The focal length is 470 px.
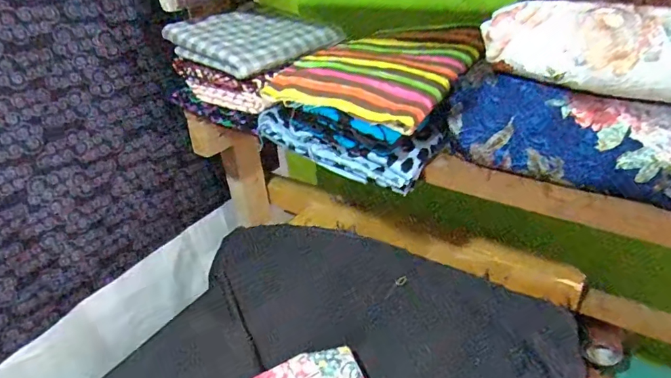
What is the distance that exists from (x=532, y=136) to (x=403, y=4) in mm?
495

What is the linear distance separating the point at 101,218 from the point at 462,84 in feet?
1.80

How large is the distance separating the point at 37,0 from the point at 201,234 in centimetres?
47.1

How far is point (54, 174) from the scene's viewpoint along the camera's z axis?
62.2 cm

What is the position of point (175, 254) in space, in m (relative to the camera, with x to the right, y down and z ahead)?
(-0.289, 0.119, 0.839)

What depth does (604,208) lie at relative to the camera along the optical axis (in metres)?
0.43

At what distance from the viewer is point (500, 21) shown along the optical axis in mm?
428

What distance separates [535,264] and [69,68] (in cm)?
68.2

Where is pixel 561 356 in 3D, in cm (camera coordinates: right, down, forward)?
(25.8, 19.1, 53.6)

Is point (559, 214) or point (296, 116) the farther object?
point (296, 116)

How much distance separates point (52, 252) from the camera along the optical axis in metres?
0.65

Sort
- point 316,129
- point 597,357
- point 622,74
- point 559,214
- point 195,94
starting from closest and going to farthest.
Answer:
point 622,74
point 559,214
point 316,129
point 195,94
point 597,357

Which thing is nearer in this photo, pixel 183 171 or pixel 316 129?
pixel 316 129

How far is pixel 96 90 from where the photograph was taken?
2.124ft

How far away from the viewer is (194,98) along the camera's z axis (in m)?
0.65

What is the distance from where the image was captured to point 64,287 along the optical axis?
26.33 inches

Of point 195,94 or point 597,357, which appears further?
point 597,357

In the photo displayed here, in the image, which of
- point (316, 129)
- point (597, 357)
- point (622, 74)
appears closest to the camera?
point (622, 74)

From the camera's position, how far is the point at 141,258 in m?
0.77

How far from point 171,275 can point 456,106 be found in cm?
59.4

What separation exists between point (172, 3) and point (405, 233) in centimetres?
47.8

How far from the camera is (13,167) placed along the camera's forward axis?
1.898 feet

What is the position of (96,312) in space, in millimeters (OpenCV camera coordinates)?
(-383, 197, 744)
